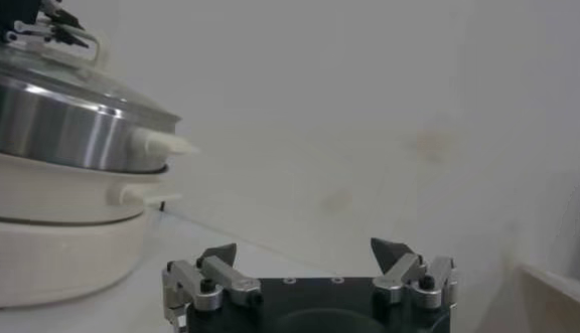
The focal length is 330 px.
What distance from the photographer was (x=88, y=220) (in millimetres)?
330

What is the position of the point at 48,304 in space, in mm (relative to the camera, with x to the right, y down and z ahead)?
(-247, 141, 334)

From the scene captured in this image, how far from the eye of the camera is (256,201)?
2.354 feet

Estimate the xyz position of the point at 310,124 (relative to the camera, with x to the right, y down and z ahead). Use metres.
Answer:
(0.044, -0.089, 0.705)

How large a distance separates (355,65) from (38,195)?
0.59 metres

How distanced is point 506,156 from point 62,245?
0.75 meters

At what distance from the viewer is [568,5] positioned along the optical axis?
64.9cm

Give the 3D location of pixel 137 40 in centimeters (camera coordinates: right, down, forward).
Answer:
(-35.3, -29.1, 76.7)

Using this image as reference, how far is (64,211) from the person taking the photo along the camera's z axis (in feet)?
1.02

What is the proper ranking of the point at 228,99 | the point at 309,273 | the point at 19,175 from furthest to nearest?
the point at 228,99, the point at 309,273, the point at 19,175

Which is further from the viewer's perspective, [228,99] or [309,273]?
[228,99]

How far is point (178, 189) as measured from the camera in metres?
0.73

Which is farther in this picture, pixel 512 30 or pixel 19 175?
pixel 512 30

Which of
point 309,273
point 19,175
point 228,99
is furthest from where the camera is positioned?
point 228,99

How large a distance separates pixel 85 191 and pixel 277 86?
0.48m

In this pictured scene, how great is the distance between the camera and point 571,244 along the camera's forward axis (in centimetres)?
65.9

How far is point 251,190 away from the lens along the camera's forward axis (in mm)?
719

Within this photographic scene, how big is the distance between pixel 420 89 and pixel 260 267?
0.48m

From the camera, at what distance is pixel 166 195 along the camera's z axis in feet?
1.21

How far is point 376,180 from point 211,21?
50.2 cm

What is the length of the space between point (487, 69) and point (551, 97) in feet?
0.44

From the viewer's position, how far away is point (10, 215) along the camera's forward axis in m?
0.29

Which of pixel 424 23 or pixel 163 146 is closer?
pixel 163 146
